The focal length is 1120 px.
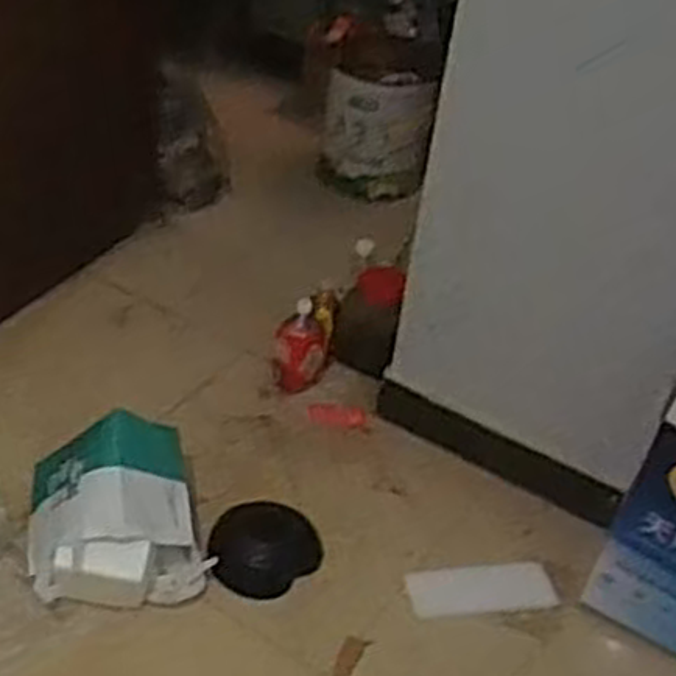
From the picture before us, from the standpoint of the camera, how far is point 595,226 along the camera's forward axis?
175.7 cm

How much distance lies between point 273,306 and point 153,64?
0.62 m

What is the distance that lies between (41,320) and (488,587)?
1014mm

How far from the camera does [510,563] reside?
1.76 metres

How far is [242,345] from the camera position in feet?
6.68

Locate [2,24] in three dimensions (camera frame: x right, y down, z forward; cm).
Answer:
(-62.3, -58.1, 207.7)

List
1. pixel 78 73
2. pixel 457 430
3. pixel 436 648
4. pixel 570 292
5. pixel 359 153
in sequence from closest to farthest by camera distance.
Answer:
pixel 436 648 < pixel 570 292 < pixel 457 430 < pixel 78 73 < pixel 359 153

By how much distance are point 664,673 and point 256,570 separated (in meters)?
0.62

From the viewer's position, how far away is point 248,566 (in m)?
1.72

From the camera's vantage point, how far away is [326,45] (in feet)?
9.00

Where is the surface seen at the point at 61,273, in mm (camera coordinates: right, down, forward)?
(-566, -133, 2269)

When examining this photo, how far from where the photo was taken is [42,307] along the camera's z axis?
2189 millimetres

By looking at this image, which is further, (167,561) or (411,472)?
(411,472)

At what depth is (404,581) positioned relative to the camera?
1769 mm

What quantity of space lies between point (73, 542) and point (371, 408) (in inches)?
25.14

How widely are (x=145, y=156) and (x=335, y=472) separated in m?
0.84

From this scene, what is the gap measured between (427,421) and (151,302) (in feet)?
1.89

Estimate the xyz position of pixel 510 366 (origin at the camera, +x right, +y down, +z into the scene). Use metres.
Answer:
(0.286, 0.051, 1.928)

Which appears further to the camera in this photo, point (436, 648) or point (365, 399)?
point (365, 399)

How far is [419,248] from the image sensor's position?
6.447ft

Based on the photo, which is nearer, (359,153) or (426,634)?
(426,634)

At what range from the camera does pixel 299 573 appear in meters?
1.73

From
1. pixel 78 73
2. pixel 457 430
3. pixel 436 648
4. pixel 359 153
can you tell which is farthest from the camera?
pixel 359 153
